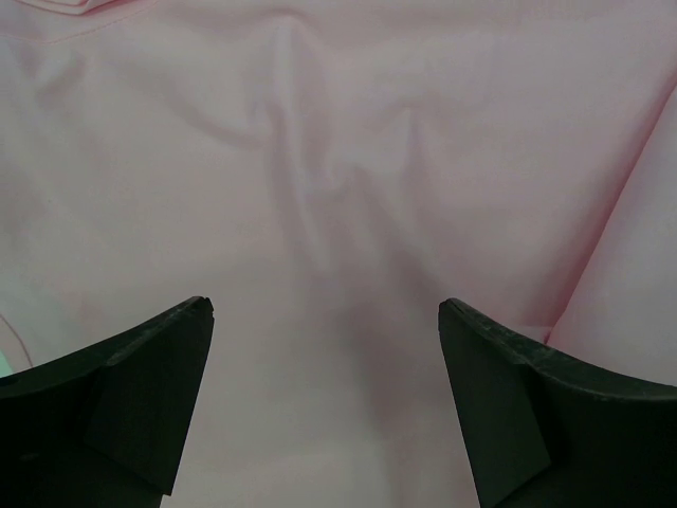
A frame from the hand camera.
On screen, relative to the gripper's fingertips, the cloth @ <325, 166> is higher.
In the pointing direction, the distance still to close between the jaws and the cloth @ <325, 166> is 10.8 cm.
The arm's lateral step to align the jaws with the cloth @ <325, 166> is 0.3 cm left.
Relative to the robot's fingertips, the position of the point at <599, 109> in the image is higher.
